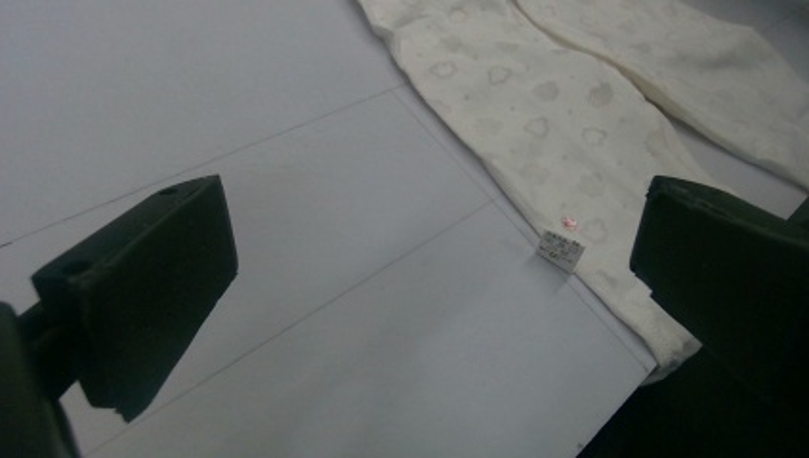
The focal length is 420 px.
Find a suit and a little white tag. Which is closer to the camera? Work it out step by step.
Suit: pixel (544, 123), depth ≈ 24.9 cm
Little white tag: pixel (561, 252), depth ≈ 19.5 cm
Compare the depths: 19.5 < 24.9
Answer: little white tag
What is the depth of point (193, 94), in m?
0.221
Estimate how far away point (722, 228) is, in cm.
6.7
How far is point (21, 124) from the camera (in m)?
0.194
